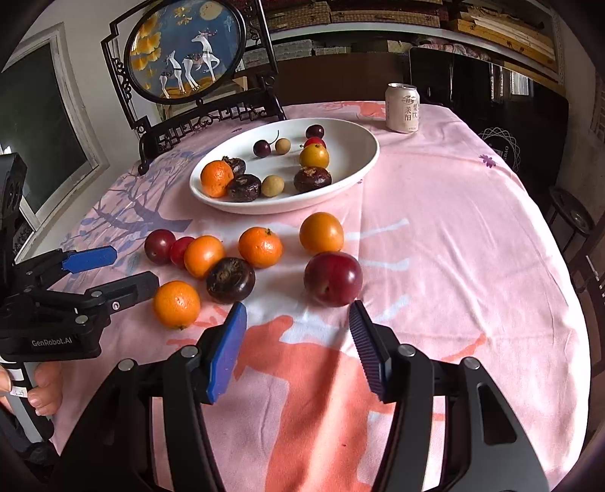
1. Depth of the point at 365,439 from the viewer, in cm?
9.8 centimetres.
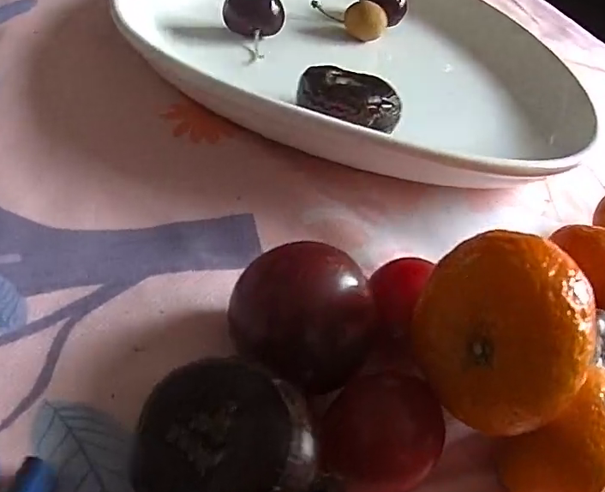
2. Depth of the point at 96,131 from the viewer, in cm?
19.5 centimetres.
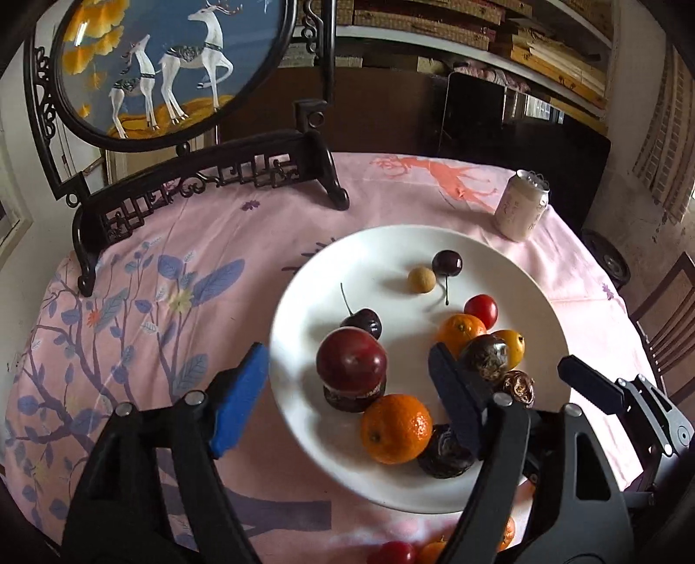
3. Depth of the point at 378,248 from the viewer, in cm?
25.9 centimetres.
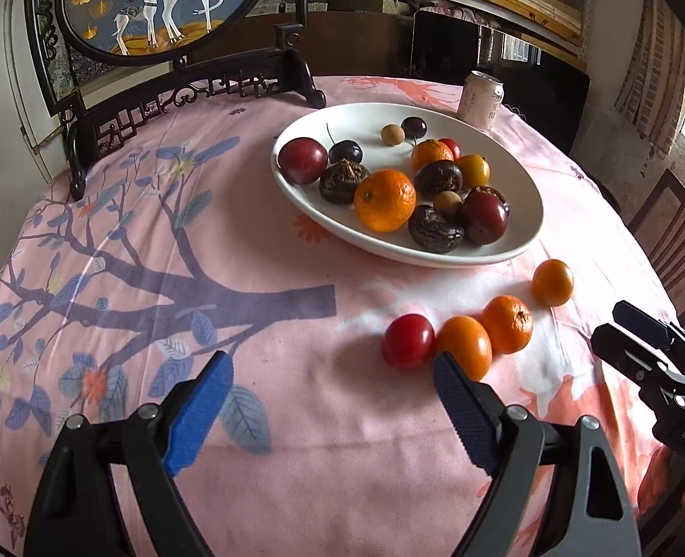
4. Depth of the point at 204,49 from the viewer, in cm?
73.6 centimetres.
